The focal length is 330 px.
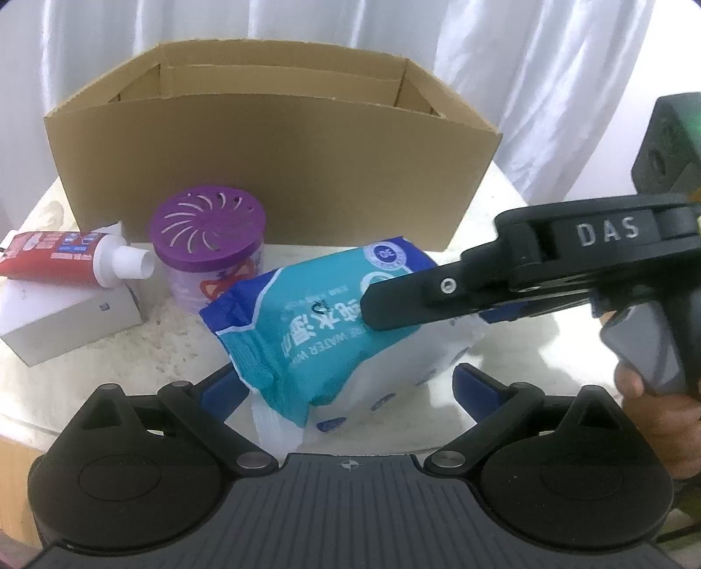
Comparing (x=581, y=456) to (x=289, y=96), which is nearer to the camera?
(x=581, y=456)

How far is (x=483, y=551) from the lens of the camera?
36mm

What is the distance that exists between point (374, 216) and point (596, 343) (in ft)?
0.85

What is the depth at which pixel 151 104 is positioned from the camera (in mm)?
158

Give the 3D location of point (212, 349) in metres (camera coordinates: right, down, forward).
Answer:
(-0.088, 0.033, 0.188)

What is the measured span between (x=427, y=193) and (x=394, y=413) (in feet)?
0.57

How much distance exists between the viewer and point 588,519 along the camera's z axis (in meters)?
0.04

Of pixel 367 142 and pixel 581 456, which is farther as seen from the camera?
pixel 367 142

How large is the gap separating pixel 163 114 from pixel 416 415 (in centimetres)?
25.8

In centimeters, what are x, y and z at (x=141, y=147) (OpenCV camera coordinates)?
(-15.0, -10.5, 17.7)

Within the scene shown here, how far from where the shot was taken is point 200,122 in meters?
0.18

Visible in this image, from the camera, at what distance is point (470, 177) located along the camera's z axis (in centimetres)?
24.7

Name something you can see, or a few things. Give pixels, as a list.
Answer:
- white box [66, 322]

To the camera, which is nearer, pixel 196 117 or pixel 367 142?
pixel 196 117

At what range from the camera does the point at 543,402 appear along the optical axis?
0.09 meters

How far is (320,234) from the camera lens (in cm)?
27.3

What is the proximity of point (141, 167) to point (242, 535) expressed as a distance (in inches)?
9.51

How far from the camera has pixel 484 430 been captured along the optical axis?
0.241 feet
